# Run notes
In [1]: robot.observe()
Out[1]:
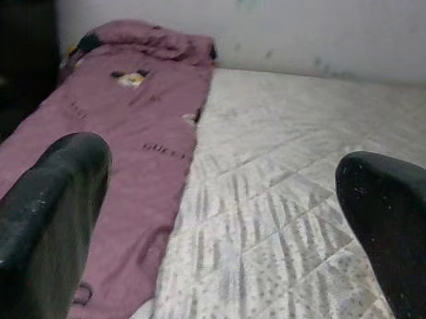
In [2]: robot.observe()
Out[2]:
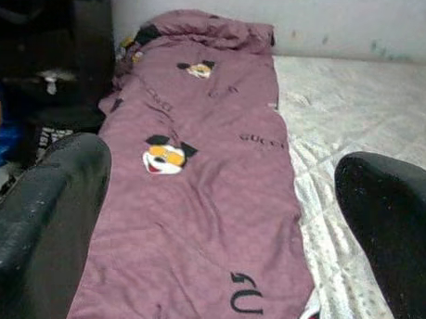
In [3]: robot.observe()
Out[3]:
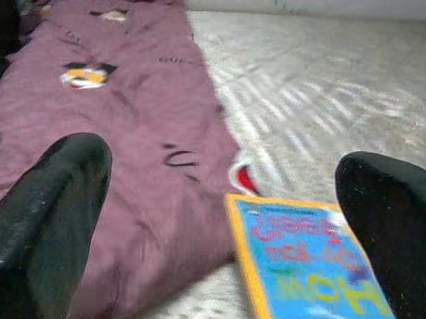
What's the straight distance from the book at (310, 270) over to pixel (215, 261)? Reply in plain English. I get 3.7 inches.
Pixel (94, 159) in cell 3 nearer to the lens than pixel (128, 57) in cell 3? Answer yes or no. Yes
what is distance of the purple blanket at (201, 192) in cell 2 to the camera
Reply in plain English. Maybe 27.1 inches.
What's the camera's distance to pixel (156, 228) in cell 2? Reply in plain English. That's 23.8 inches.
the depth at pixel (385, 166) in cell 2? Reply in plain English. The camera is 3.3 inches from pixel (385, 166) in cell 2.
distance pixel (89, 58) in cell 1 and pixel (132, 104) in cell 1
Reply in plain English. Around 14.2 inches, point to point.
